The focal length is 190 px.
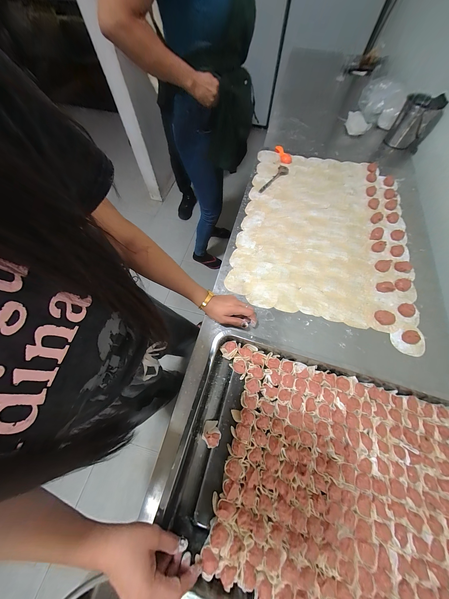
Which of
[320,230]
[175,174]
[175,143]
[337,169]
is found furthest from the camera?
[175,174]

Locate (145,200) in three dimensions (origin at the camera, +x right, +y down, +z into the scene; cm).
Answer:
(-74.5, -92.8, 181.7)

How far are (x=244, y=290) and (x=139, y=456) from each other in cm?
105.1

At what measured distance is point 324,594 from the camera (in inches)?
10.99

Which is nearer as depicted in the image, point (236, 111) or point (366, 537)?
point (366, 537)

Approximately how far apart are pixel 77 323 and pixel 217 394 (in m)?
0.33

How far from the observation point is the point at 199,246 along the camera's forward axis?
1.36 metres

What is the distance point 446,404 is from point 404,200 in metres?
0.64

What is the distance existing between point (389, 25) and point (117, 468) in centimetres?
251.1

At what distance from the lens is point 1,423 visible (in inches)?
5.19

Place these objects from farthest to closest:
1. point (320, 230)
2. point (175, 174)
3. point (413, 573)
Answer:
point (175, 174) → point (320, 230) → point (413, 573)

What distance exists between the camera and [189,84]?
2.087 feet

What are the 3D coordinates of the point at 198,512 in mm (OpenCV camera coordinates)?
(-45, 371, 337)

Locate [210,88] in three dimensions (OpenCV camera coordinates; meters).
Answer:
(-0.047, -0.686, 0.630)

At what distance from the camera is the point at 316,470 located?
0.34 m

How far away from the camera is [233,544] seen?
301 mm

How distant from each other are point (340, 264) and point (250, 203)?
0.35m

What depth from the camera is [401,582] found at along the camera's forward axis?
28.5 centimetres

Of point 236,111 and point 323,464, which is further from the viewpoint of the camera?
point 236,111

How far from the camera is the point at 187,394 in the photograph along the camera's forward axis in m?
0.42

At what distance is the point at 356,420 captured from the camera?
37.3 centimetres

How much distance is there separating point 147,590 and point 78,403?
270mm

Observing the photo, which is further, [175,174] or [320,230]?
[175,174]
